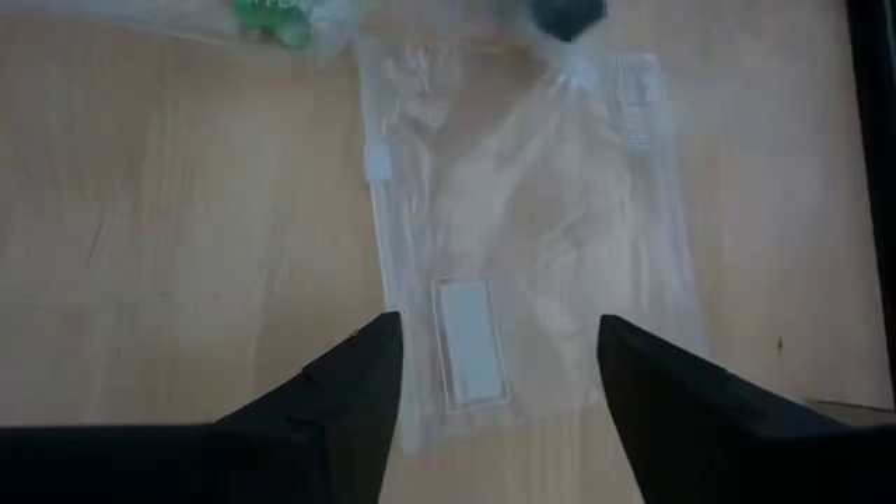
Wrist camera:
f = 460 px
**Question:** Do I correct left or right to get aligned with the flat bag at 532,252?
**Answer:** Hmm, right.

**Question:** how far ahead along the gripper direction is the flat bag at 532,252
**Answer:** About 8.8 centimetres, forward only.

